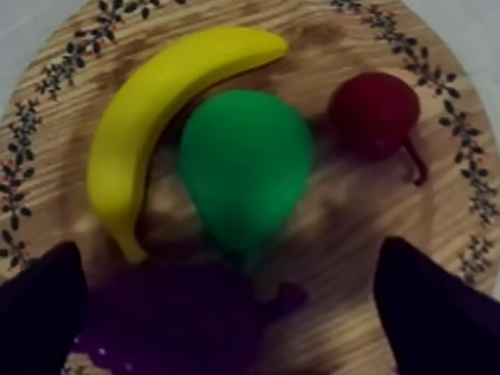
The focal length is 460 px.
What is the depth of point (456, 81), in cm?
25.9
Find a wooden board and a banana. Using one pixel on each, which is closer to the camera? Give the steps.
Wooden board: pixel (353, 31), depth ≈ 26.6 cm
Banana: pixel (220, 51), depth ≈ 23.7 cm
Comparison: 23.7 < 26.6
Closer to the camera: banana
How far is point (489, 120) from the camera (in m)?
0.264
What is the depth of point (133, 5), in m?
0.264
